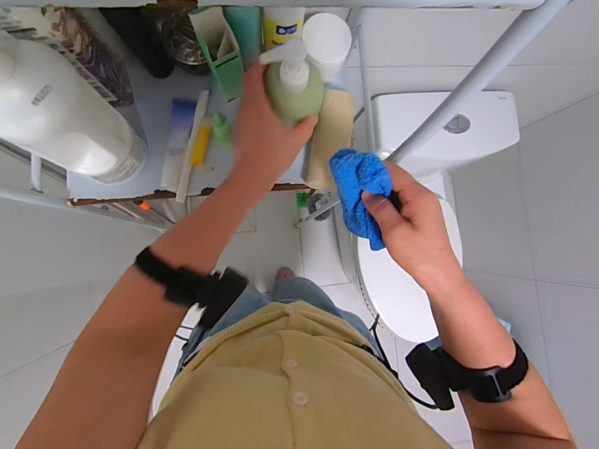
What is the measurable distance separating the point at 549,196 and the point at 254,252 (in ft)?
3.697

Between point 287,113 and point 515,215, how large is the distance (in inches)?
44.87

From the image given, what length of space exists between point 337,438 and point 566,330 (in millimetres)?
1188

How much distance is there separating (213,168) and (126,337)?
269 mm

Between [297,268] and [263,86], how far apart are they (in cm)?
109.4

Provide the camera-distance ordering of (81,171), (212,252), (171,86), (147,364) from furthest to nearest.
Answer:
(171,86), (81,171), (212,252), (147,364)

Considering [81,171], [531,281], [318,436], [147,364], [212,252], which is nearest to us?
[318,436]

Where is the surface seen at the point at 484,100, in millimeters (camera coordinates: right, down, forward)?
(485, -326, 759)

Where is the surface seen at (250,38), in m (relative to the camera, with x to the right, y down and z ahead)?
(-0.063, -0.239, 0.372)

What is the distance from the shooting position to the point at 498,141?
2.511 ft

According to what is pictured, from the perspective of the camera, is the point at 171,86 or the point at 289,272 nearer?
the point at 171,86

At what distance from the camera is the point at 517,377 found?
277mm

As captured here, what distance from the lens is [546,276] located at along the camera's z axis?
1028 millimetres

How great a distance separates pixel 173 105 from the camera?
437 mm

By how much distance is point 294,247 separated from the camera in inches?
53.43

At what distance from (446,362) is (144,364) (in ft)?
0.975

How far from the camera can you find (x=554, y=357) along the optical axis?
41.07 inches

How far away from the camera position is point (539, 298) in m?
1.061

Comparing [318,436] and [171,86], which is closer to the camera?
[318,436]

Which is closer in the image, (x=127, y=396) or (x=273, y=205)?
(x=127, y=396)

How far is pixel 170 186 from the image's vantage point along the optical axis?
41.7cm

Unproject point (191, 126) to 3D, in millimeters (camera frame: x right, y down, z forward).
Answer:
(-163, -147, 434)

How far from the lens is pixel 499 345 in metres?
0.276
